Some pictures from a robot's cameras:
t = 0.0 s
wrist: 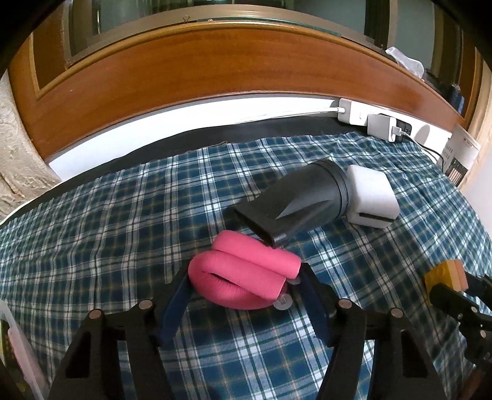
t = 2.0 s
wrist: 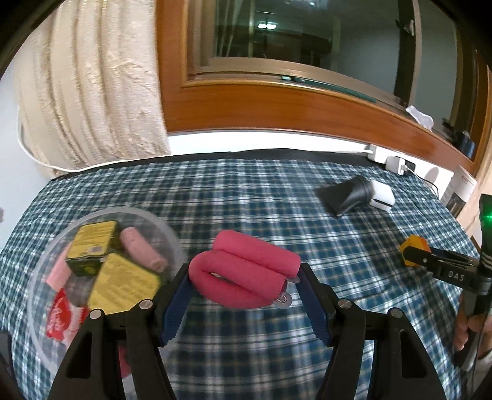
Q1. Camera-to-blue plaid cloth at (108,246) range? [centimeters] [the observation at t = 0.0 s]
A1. 13.4 cm

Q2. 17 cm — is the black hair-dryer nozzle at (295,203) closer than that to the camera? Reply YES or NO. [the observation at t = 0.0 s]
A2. YES

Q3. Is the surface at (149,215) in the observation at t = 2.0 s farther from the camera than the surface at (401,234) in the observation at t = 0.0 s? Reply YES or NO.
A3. YES

